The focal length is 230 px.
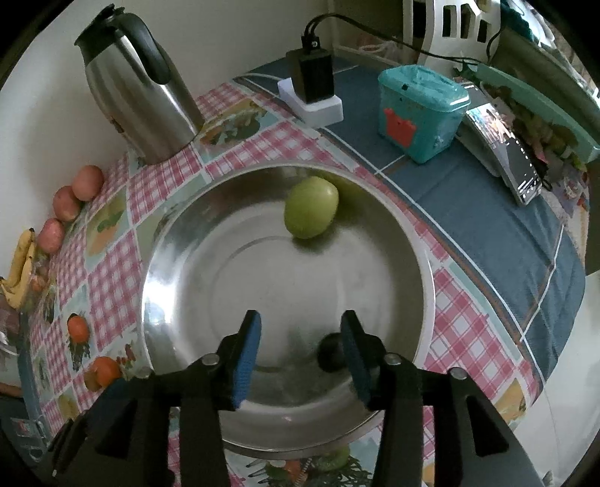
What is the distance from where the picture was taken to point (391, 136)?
21.2cm

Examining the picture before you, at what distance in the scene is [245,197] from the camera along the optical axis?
0.677ft

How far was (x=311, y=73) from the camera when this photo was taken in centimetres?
18.8

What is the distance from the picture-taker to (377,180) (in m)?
0.207

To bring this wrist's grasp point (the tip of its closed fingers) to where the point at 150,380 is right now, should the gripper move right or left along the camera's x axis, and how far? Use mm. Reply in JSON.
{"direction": "left", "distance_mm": 54}

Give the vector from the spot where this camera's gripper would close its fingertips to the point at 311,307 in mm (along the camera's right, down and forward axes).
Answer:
(9, 2, 44)

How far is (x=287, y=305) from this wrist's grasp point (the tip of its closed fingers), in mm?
50

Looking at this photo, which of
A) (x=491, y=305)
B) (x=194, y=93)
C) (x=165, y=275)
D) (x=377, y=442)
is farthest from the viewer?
(x=194, y=93)

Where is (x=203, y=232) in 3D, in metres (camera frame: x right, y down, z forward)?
(-0.091, -0.024, 0.205)

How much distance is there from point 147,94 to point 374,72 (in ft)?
1.196

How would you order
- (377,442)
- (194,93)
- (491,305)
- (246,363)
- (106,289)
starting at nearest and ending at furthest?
1. (246,363)
2. (377,442)
3. (491,305)
4. (106,289)
5. (194,93)

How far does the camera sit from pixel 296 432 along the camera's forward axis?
125 millimetres

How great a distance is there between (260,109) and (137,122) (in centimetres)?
18.0

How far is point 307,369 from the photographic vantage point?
6.15 inches

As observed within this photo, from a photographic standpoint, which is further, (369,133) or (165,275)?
(369,133)

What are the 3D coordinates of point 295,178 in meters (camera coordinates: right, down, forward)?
(-0.003, -0.070, 0.193)

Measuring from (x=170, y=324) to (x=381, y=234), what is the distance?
195 mm

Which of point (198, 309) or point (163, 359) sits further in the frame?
point (198, 309)

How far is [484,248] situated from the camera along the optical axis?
163mm

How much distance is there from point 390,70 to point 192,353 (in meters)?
0.319

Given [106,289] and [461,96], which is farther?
[106,289]

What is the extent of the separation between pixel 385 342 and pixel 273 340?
0.084m

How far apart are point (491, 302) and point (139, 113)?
447 mm

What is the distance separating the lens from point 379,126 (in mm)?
222

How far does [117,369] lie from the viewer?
170mm

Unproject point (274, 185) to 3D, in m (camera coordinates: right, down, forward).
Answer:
(-0.022, -0.065, 0.201)

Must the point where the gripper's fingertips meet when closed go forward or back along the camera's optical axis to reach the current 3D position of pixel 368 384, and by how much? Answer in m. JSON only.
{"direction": "back", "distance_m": 0.062}
